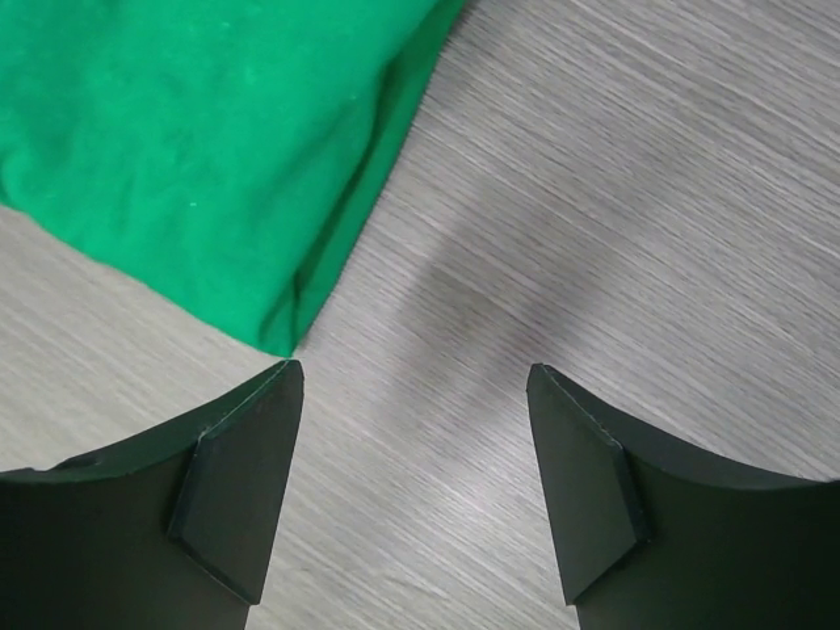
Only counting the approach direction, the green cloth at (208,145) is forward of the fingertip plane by 10.4 cm.
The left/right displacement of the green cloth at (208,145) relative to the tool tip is 8.5 cm to the left.
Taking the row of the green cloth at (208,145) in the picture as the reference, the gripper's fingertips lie below it.
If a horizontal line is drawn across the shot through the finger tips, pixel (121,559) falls below it.
